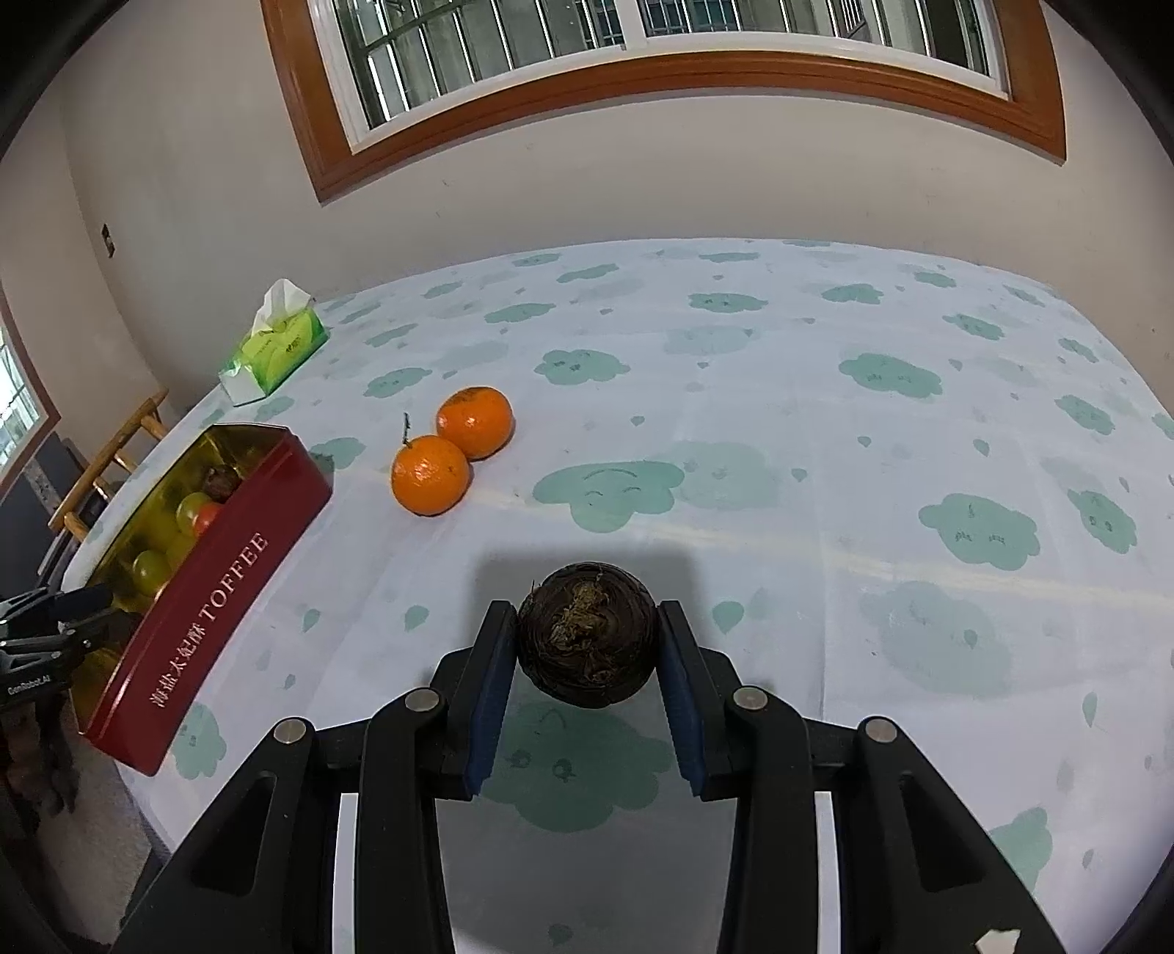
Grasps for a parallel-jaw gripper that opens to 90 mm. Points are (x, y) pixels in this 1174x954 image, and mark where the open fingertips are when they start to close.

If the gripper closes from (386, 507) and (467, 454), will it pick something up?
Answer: No

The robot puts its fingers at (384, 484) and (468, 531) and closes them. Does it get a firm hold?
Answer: Yes

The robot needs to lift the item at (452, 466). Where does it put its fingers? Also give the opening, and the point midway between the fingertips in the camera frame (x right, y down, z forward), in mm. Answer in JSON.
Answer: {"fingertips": [[371, 525], [504, 454]], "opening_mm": 78, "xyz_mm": [-74, -5, 220]}

